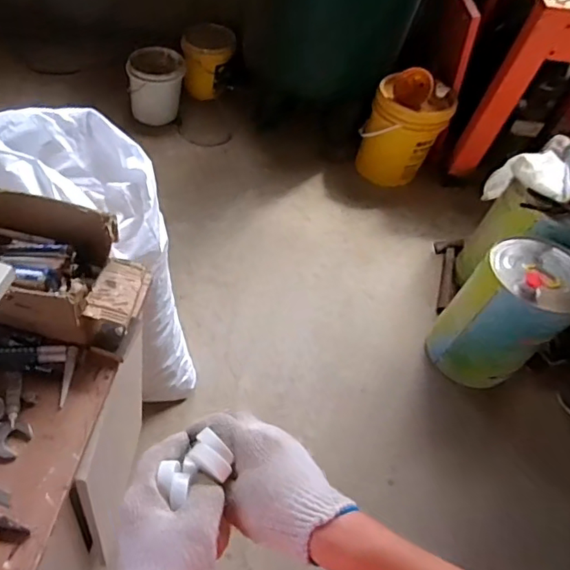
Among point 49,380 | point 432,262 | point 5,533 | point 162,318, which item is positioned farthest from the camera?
point 432,262

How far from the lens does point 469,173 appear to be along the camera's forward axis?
2.572 meters

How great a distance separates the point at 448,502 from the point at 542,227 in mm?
896

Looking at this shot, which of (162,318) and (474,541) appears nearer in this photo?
(162,318)

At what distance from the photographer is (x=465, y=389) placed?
1892 millimetres

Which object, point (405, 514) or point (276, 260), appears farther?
point (276, 260)

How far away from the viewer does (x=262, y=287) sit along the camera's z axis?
6.495 ft

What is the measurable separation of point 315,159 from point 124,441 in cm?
174.2

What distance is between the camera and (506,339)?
5.618 ft

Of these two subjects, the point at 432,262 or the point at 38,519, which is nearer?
the point at 38,519

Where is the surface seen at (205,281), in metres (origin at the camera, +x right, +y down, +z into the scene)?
(-0.307, -0.007, 1.918)

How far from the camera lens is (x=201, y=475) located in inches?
17.16

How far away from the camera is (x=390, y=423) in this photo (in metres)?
1.801

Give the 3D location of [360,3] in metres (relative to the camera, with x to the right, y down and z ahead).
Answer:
(0.258, -1.096, 2.235)

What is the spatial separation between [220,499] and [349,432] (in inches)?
55.12

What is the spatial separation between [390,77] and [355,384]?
1.278m

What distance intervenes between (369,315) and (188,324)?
2.159ft

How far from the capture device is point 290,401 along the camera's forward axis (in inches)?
68.76

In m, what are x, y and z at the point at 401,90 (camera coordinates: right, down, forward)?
(0.423, -0.768, 2.301)

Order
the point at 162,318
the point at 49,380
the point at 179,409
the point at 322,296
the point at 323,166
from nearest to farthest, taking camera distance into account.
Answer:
the point at 49,380, the point at 162,318, the point at 179,409, the point at 322,296, the point at 323,166

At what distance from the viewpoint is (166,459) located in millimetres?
425

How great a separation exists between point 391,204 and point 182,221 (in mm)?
970

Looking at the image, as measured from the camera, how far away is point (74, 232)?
804 mm
